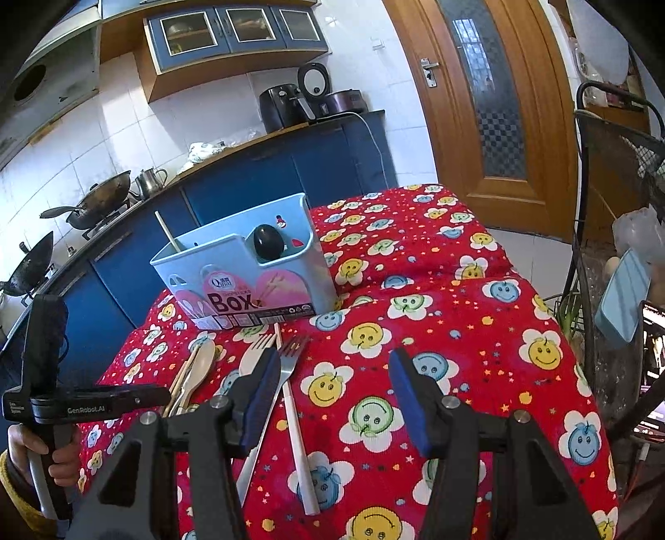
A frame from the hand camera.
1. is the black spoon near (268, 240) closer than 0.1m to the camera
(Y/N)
N
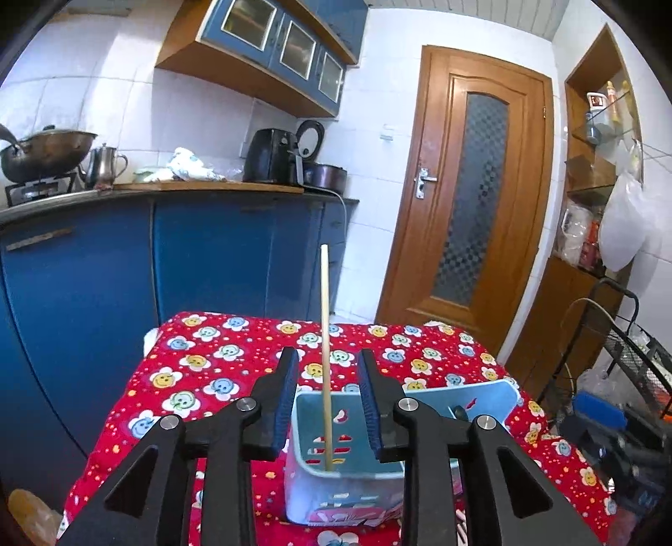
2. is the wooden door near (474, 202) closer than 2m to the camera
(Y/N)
Y
